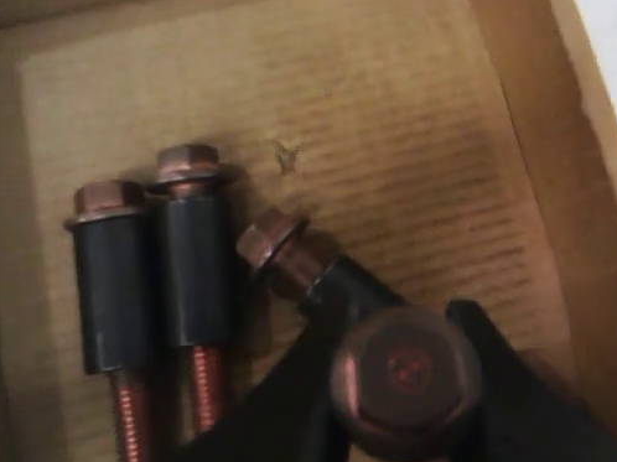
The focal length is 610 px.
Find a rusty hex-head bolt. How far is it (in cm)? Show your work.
Pixel: (405, 383)
Endpoints: (339, 353), (469, 416)
Span in the image = √((469 - 339)² + (416 - 353)²) = 144 px
Actual span ≈ 1.9 cm
Depth = focal length · actual span / span in the image = 610 · 1.9 / 144 = 8.0 cm
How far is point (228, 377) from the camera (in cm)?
14.6
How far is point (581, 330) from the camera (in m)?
0.151
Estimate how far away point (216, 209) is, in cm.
14.7
